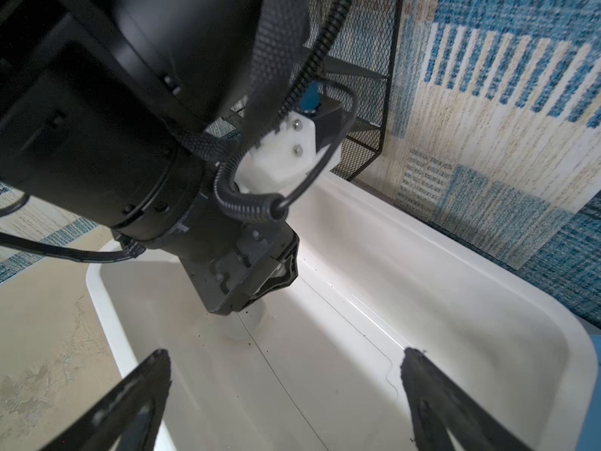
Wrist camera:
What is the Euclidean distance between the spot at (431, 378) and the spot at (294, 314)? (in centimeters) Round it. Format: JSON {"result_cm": 29}
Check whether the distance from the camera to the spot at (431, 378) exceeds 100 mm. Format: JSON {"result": false}
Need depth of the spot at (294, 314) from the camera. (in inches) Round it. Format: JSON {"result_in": 14}
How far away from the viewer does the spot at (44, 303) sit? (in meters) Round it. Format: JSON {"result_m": 0.40}
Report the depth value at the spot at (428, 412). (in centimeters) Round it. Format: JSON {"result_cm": 8}
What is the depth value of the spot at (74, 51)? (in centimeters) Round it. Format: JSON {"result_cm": 7}
